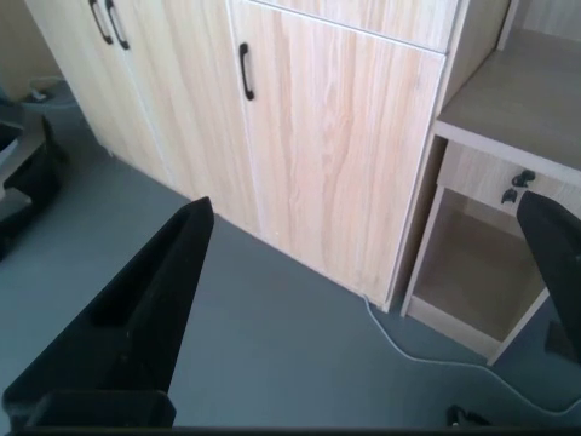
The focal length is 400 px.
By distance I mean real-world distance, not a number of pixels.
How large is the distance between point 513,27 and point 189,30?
0.666 metres

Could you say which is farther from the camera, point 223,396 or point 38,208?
point 38,208

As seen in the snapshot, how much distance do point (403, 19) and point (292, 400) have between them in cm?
82.3

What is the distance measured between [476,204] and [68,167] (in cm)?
137.3

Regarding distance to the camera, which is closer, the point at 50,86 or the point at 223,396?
the point at 223,396

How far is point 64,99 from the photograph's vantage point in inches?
67.85

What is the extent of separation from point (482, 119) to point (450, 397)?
663 millimetres

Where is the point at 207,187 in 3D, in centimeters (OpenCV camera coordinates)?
(-23.5, -8.7, 116.5)

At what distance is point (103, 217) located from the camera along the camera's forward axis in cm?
132.2

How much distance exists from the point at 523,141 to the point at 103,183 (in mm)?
1300

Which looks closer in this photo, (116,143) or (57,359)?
(57,359)

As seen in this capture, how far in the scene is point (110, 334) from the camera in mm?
82

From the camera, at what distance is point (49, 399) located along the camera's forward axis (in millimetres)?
69

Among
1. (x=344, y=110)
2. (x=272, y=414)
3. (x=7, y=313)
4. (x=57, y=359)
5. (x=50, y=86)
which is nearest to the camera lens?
(x=57, y=359)

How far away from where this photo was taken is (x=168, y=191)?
53.94 inches

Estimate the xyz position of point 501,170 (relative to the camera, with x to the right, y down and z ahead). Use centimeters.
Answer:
(33.7, -7.6, 60.3)

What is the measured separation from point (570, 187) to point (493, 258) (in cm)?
51.3

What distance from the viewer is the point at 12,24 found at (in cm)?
158.9

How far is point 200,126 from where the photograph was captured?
0.997m

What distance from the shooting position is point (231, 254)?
47.66 inches

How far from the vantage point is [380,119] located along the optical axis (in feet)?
2.205

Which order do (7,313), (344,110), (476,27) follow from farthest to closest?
(7,313) → (344,110) → (476,27)

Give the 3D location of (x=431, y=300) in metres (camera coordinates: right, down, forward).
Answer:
(0.356, 0.210, 0.966)
